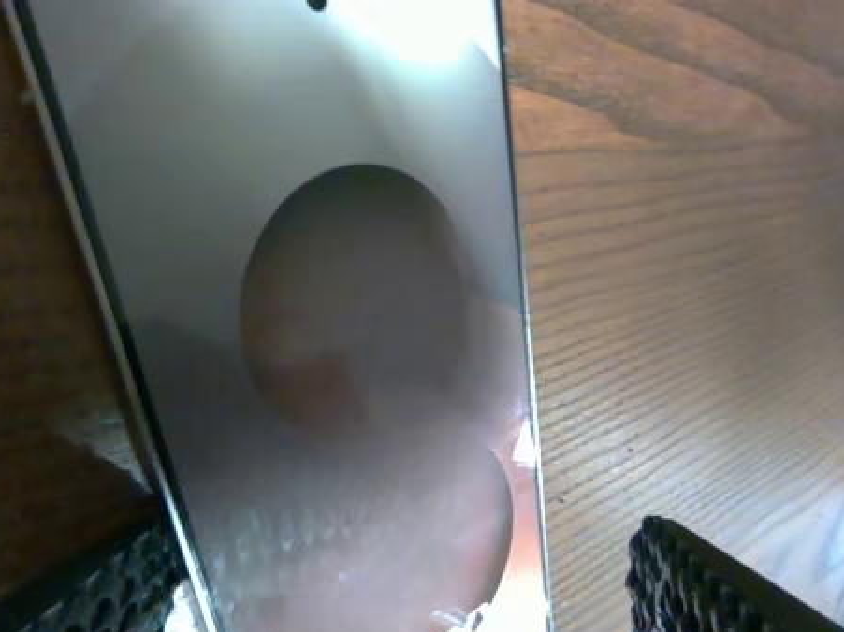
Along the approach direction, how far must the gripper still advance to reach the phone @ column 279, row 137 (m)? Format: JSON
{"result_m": 0.023}
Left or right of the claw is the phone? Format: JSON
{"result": "left"}
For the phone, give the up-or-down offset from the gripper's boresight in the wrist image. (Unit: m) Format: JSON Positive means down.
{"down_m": -0.059}
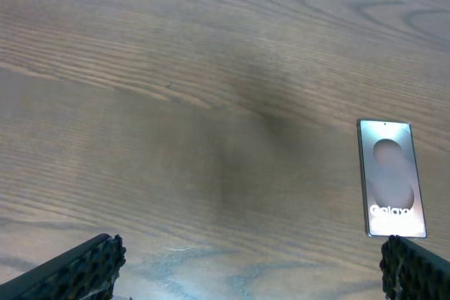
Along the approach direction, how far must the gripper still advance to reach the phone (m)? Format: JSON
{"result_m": 0.257}
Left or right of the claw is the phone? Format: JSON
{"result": "right"}
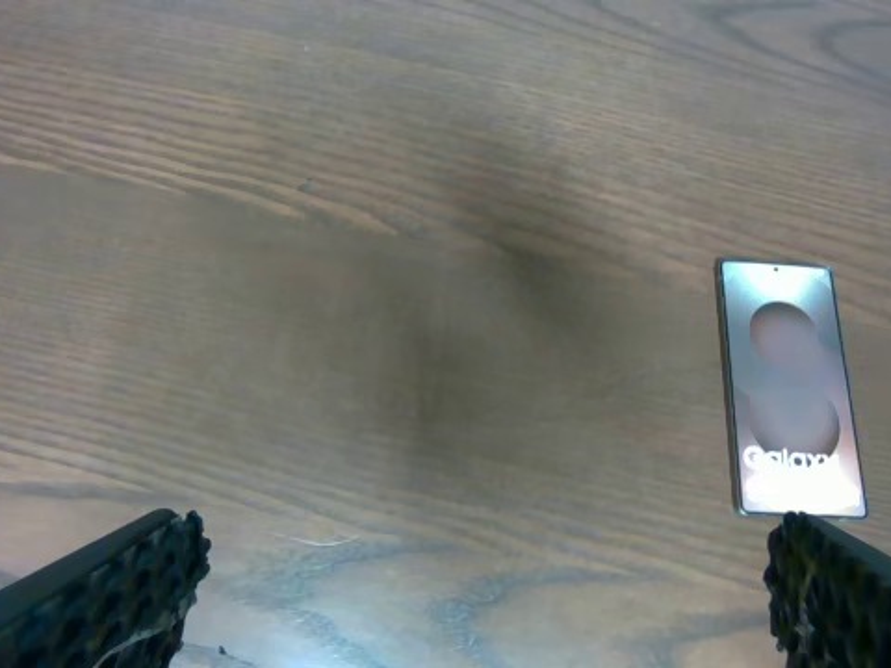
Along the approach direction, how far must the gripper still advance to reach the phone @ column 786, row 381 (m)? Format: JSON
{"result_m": 0.259}
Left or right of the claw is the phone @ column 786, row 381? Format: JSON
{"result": "right"}
